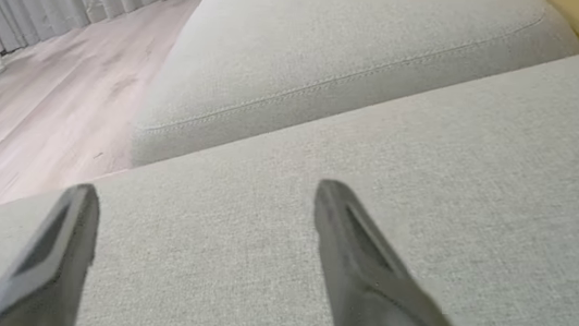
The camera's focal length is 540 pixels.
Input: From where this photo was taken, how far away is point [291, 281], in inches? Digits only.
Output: 11.1
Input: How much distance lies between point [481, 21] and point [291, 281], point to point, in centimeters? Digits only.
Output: 48.5
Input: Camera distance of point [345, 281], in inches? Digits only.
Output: 3.5
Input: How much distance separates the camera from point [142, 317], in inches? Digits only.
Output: 11.2
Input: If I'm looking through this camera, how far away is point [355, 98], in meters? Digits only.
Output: 0.641
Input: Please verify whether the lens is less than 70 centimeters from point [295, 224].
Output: yes
